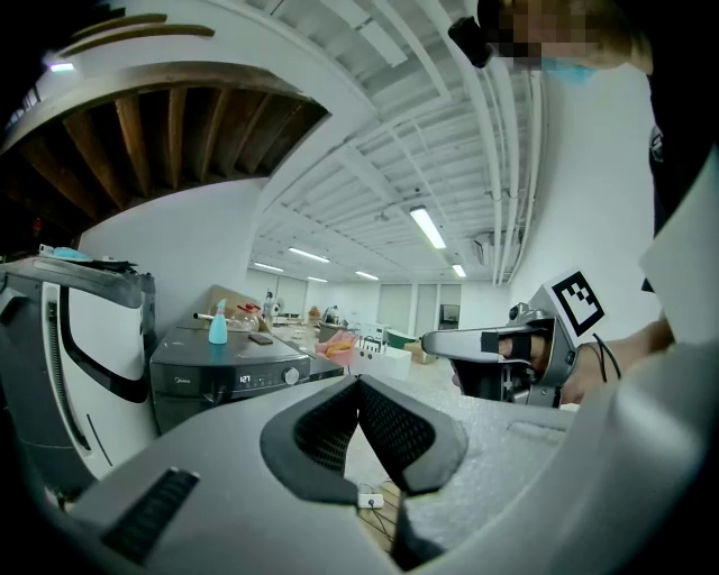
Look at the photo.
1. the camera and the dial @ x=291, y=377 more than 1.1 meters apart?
No
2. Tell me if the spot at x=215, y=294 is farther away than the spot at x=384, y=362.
No
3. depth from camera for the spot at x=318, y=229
3.34 meters
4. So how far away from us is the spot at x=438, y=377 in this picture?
3.25 meters
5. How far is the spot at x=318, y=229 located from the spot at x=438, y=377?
4.12 meters
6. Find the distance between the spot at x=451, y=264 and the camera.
4.12 meters
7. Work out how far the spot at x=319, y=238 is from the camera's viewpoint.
4.00 meters
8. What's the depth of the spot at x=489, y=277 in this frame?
4.54 meters
